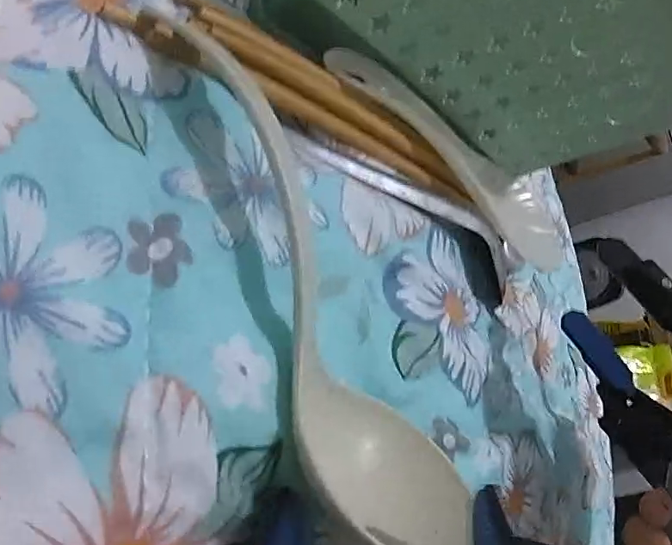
Depth of the spot at pixel (x=409, y=482) from the viewer (cm)?
Answer:
12.1 centimetres.
Distance of the spot at pixel (x=537, y=59) from the lens (cm)?
Answer:
20.6 centimetres.
the spot at pixel (x=84, y=288) vs the spot at pixel (x=607, y=505), which is further away
Answer:
The spot at pixel (x=607, y=505).
